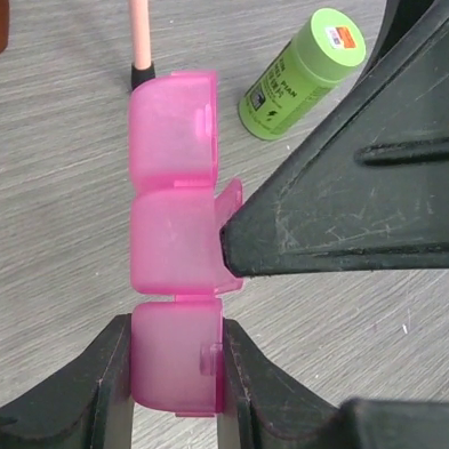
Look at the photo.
How far should the jaws open to grab the green bottle? 46 millimetres
Work out how far the green bottle is from the camera's viewpoint. 345 millimetres
Looking at this picture, how long is the green bottle? 114 millimetres
